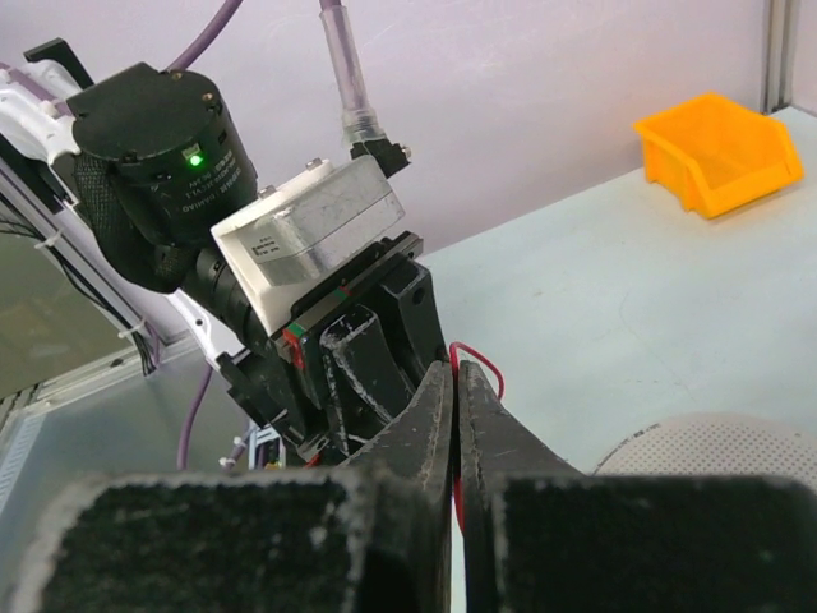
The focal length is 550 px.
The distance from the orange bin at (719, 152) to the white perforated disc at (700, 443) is 0.481 m.
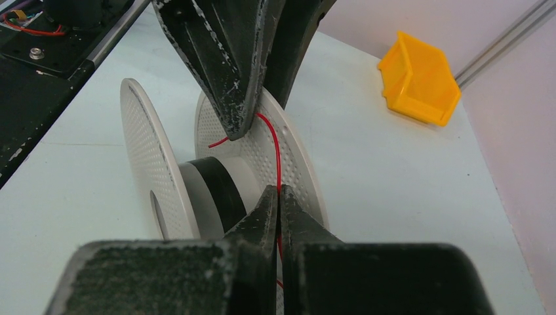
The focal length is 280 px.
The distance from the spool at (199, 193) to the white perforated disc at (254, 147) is 0.043 m.
